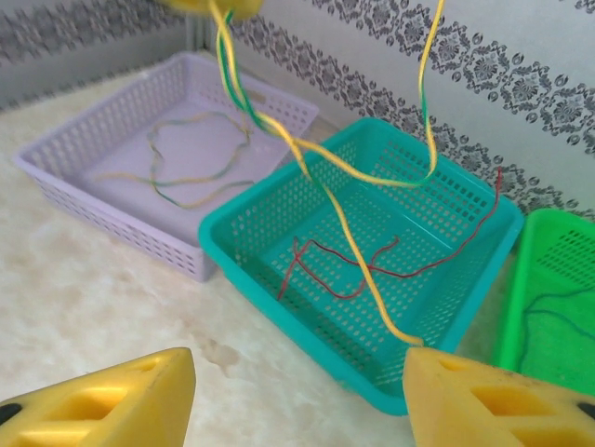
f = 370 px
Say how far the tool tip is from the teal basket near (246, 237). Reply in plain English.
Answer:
34.0 centimetres.
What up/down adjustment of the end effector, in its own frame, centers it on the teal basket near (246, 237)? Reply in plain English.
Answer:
Go 12.4 centimetres down.
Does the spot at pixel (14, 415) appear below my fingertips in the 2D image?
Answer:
Yes.
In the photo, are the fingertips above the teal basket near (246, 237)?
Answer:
No.
